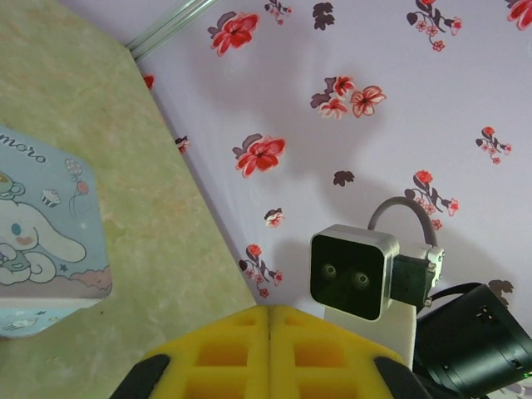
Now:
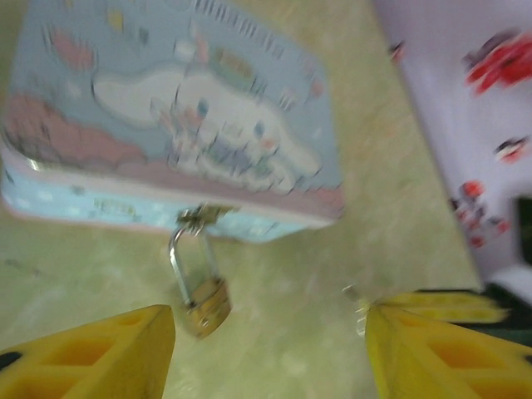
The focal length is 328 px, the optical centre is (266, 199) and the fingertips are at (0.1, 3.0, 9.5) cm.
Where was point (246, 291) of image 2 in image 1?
[13, 391]
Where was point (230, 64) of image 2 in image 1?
out of view
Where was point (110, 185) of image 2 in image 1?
out of view
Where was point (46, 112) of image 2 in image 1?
out of view
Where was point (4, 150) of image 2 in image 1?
out of view
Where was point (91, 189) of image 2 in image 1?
out of view
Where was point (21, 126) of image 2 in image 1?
out of view
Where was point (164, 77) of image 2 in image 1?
out of view
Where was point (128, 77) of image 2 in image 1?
out of view
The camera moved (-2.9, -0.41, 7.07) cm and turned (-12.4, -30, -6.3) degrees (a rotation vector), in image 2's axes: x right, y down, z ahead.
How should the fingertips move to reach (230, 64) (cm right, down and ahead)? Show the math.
Same point in image 1: out of view, so can't triangulate
Estimated depth ≈ 18.0 cm
Right of the camera = (x − centre x) × depth / focal length = (230 − 266) × 18.0 / 328 = -2.0 cm
Down from the camera = (y − centre y) × depth / focal length = (64 − 199) × 18.0 / 328 = -7.4 cm
Offset = (right, down, depth) − fingertips = (-2.0, -7.4, 18.0) − (0.1, 3.0, 9.5) = (-2.1, -10.4, 8.5) cm
Is that point where the fingertips would close? no
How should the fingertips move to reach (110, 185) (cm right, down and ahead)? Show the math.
Same point in image 1: out of view, so can't triangulate
Estimated depth ≈ 12.4 cm
Right of the camera = (x − centre x) × depth / focal length = (110 − 266) × 12.4 / 328 = -5.9 cm
Down from the camera = (y − centre y) × depth / focal length = (185 − 199) × 12.4 / 328 = -0.5 cm
Offset = (right, down, depth) − fingertips = (-5.9, -0.5, 12.4) − (0.1, 3.0, 9.5) = (-6.0, -3.5, 2.9) cm
Is that point where the fingertips would close? no
